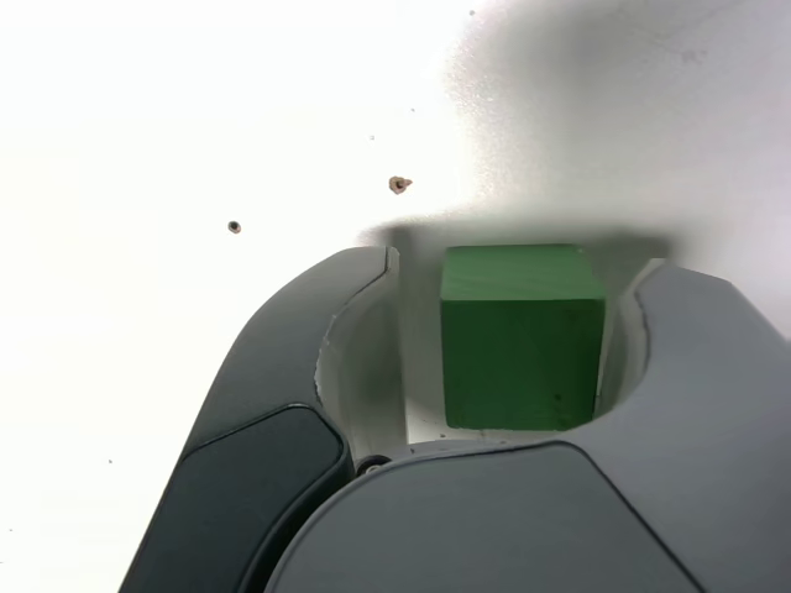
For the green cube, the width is 3.9 cm.
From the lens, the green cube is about 11.7 cm away.
